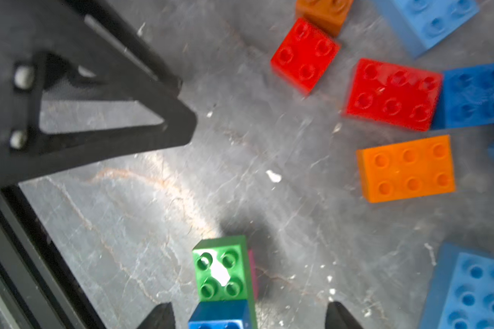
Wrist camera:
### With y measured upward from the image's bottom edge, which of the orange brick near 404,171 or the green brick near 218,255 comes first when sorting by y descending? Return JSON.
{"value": "the orange brick"}

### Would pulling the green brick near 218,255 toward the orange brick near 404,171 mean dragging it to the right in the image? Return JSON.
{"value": "yes"}

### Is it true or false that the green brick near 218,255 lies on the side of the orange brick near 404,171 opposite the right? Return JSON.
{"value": "true"}

